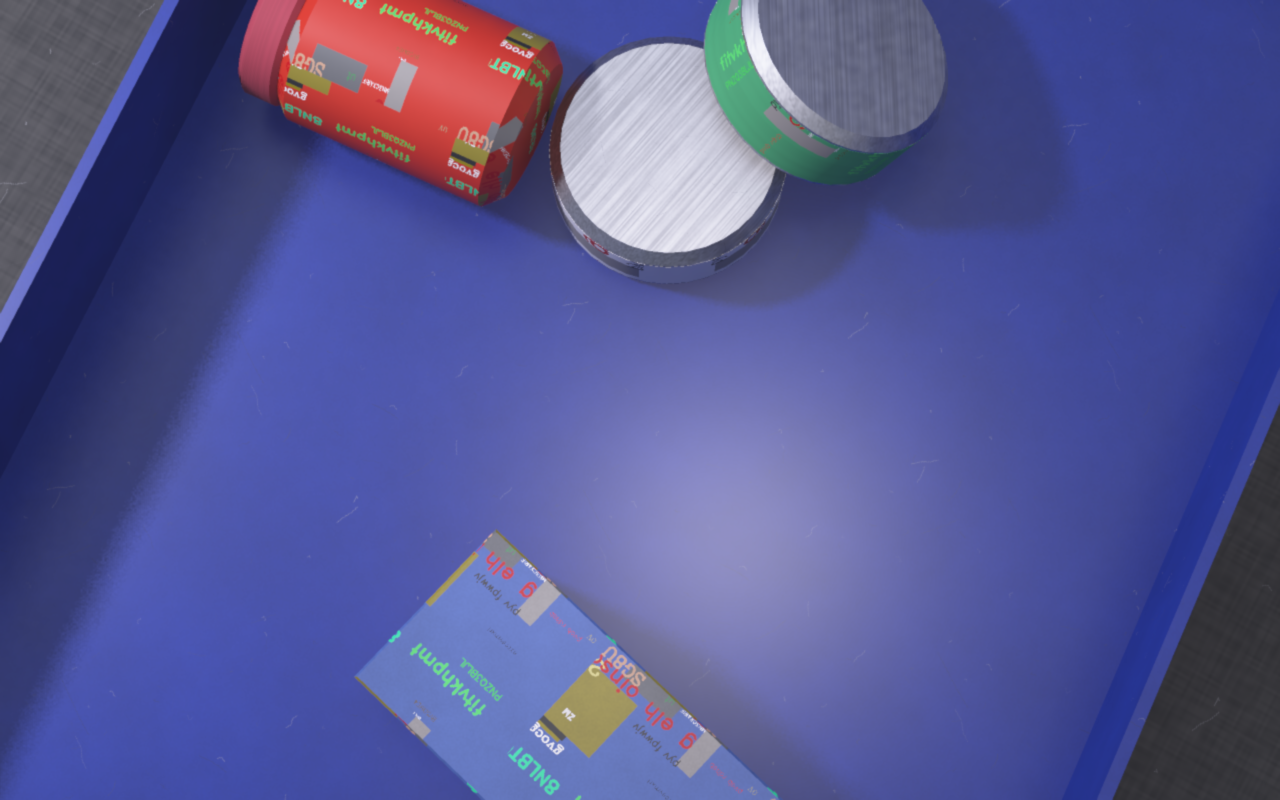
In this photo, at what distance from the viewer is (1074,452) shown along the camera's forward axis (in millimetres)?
905

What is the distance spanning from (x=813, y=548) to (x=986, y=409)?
8.1 cm

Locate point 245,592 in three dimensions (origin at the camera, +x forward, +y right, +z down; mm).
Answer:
(894, -141, 69)

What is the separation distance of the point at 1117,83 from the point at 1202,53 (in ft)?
0.112

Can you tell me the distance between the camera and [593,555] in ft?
2.944

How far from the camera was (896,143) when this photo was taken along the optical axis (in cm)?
87.0

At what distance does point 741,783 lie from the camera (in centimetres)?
81.0

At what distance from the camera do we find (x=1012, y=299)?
0.915 m

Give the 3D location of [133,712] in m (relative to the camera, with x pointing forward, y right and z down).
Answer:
(0.886, -0.179, 0.110)

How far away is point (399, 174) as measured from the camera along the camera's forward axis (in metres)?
0.923

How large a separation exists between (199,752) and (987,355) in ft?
1.036

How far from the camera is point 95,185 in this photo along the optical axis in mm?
861

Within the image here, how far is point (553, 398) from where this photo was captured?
0.908m

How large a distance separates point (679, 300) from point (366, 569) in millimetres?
149

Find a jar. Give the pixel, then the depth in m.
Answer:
(409, 85), 0.865 m
